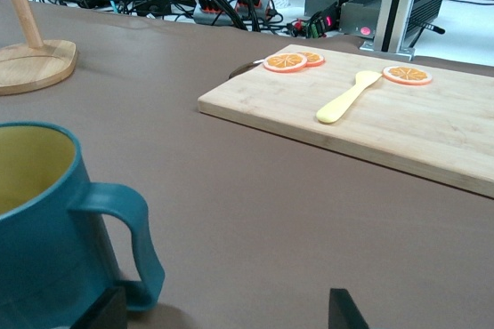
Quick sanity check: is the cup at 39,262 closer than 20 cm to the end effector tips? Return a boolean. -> true
